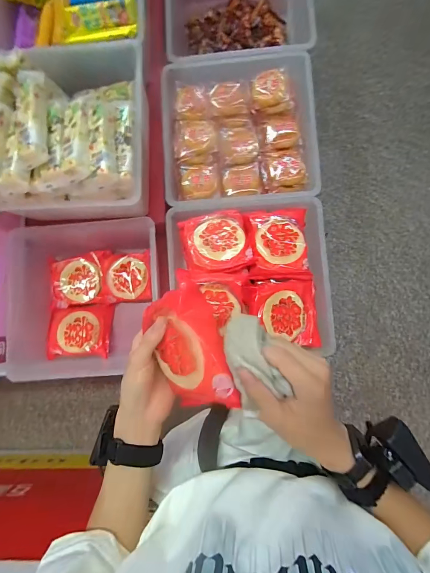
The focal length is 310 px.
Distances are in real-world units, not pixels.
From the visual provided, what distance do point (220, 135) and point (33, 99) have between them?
0.337 m

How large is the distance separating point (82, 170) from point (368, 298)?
4.373ft

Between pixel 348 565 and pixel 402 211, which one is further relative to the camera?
pixel 402 211

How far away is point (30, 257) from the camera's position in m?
0.668

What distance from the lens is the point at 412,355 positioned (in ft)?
4.584

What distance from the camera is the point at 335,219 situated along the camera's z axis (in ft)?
4.760

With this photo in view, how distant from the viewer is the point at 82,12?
564 millimetres

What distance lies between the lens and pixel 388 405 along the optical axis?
4.518 ft

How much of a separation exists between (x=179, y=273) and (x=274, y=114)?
0.414m

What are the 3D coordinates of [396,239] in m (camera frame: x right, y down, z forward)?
(0.856, -0.220, 1.453)

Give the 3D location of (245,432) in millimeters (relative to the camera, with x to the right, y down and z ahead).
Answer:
(41, 197, 415)

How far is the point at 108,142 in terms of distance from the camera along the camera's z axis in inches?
19.28

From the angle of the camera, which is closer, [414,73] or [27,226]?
[27,226]

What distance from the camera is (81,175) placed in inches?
18.60

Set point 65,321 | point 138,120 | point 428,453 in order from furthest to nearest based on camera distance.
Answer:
point 428,453 → point 65,321 → point 138,120

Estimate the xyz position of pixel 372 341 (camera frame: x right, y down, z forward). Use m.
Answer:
(0.719, 0.253, 1.410)

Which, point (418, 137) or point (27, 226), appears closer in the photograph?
point (27, 226)

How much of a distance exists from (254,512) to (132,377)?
0.182 metres

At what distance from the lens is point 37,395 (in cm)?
144.8

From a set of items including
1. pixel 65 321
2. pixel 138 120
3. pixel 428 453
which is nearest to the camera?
pixel 138 120

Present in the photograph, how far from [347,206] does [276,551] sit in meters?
1.462

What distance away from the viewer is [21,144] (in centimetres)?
46.1

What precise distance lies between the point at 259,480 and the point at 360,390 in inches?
49.04
